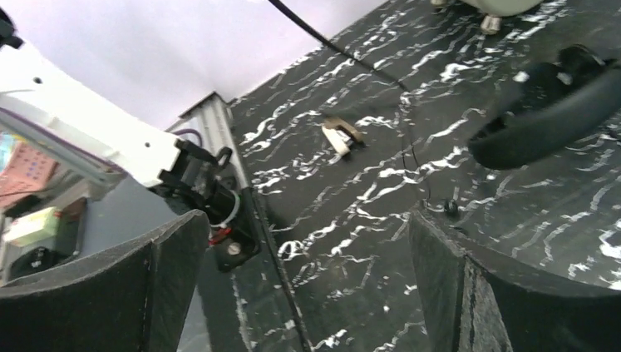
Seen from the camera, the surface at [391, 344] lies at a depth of 14.7 inches.
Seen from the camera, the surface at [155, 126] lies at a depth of 31.4 inches.
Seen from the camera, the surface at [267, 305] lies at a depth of 18.3 inches.
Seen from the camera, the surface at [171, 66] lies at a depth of 28.2 inches.
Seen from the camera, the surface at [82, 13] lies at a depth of 24.0 inches.
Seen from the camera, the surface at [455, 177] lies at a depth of 17.3 inches.
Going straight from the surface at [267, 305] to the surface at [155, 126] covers 20.3 inches.
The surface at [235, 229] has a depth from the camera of 21.6 inches.
